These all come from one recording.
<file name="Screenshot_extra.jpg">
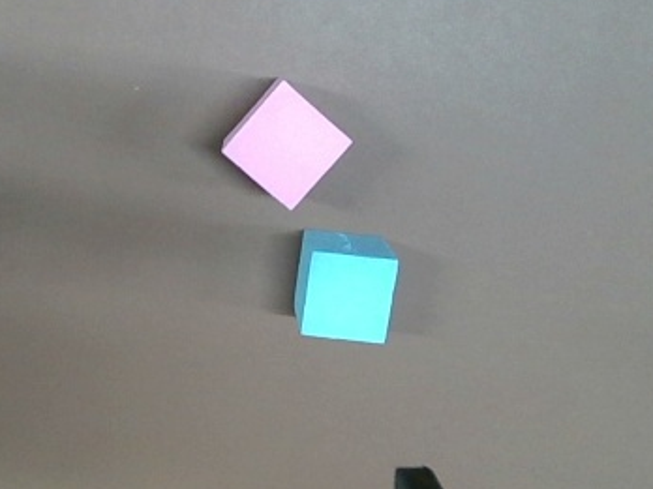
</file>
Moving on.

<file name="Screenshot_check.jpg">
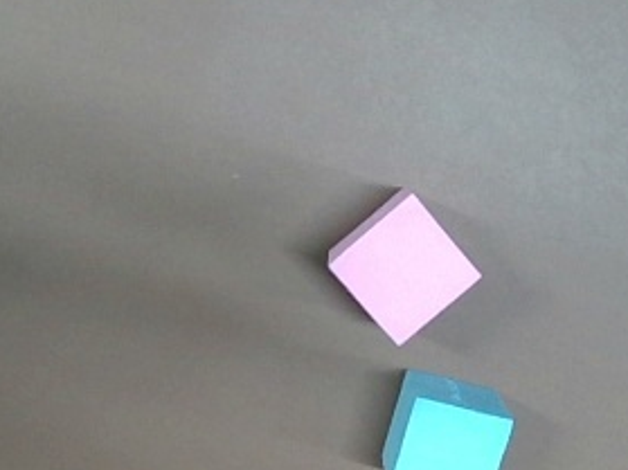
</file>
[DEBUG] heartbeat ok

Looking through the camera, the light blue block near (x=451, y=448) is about forty-eight centimetres away.
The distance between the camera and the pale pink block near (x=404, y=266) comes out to forty-seven centimetres.
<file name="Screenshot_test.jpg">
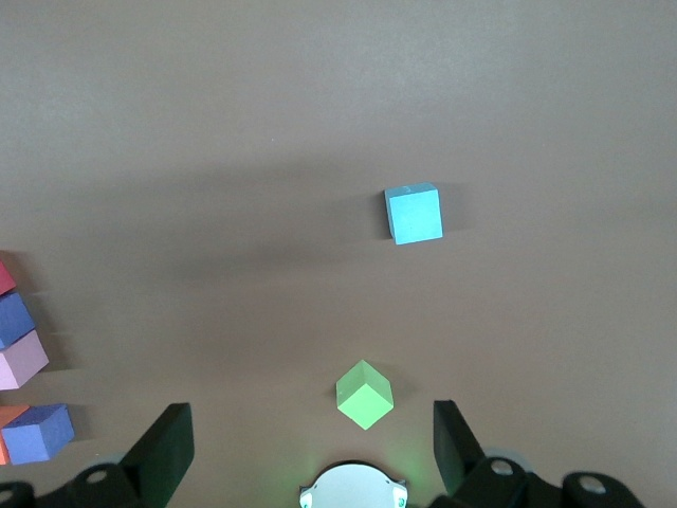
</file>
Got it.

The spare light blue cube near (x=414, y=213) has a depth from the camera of forty-nine centimetres.
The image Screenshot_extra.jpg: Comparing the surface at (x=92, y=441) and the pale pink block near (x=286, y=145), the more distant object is the surface at (x=92, y=441).
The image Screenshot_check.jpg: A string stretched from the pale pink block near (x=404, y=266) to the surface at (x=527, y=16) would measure seventeen centimetres.
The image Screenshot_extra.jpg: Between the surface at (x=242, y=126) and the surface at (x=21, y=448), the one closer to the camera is the surface at (x=242, y=126).
